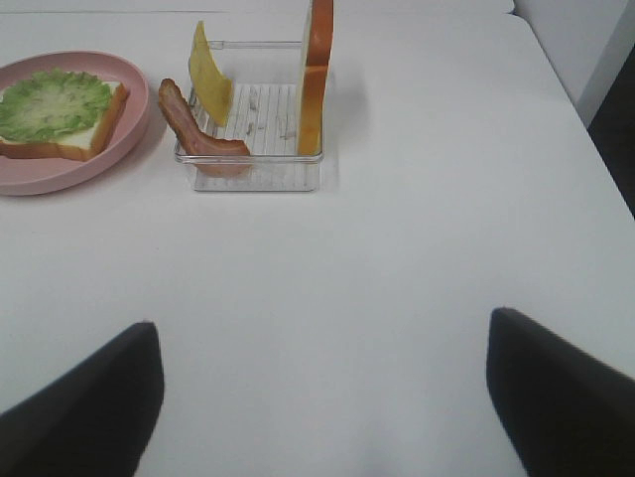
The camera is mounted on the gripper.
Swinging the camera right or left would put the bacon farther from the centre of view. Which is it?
Right.
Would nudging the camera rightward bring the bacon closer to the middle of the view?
No.
